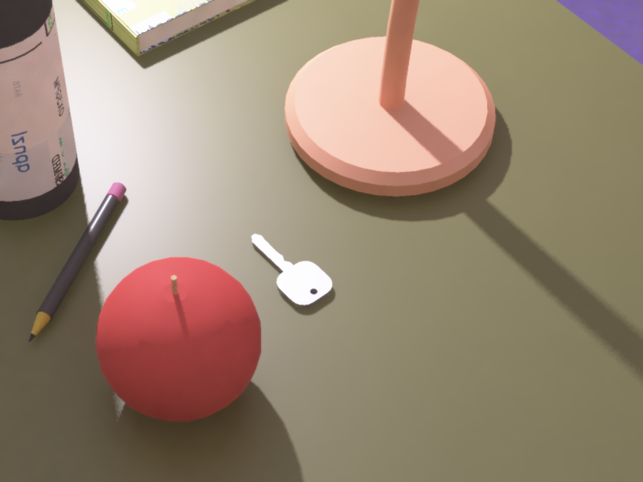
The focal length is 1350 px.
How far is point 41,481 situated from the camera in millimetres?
593

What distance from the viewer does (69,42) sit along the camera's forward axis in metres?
0.78

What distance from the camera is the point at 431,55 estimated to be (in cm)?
75.1

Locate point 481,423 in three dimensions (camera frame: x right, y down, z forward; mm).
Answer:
(73, 84, 618)

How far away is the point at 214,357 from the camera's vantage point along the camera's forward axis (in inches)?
22.49

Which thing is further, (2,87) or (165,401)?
(2,87)

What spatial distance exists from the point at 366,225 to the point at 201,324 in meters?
0.15

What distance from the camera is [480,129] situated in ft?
2.35

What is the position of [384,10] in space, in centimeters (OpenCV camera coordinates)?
(3.7, -13.7, 80.2)

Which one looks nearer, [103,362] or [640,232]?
[103,362]

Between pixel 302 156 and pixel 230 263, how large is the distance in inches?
3.01

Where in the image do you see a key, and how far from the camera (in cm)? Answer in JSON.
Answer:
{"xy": [296, 277], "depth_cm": 66.6}

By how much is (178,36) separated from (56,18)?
0.241ft

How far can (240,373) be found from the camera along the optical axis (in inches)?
22.99

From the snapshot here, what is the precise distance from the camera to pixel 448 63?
2.451ft

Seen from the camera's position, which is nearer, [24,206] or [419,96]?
[24,206]

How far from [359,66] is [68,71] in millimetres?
164

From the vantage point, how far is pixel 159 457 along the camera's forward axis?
1.976ft
